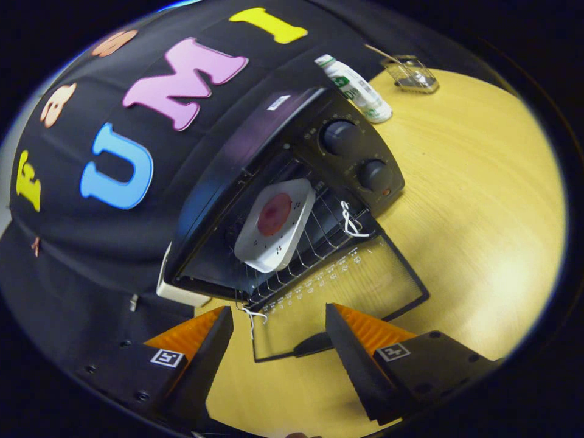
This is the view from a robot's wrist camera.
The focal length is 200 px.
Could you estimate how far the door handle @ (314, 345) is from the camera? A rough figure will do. The estimated depth of the door handle @ (314, 345) from the camera is 22 cm.
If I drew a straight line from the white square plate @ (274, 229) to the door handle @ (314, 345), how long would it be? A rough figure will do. Between the white square plate @ (274, 229) and the door handle @ (314, 345), the distance is 20 cm.
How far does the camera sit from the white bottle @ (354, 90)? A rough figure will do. Seen from the camera, the white bottle @ (354, 90) lies at a depth of 28 cm.
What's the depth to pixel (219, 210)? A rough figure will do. From the viewpoint of this photo, pixel (219, 210) is 18 cm away.
